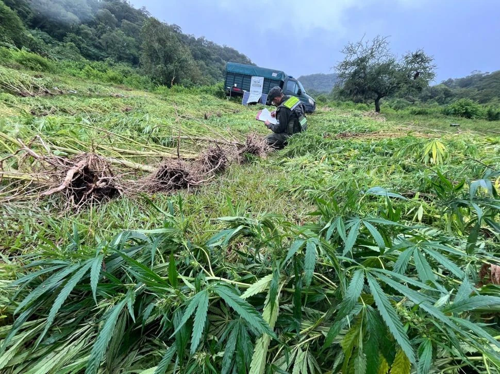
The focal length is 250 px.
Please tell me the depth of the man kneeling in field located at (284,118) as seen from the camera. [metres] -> Roughly 4.66 metres.
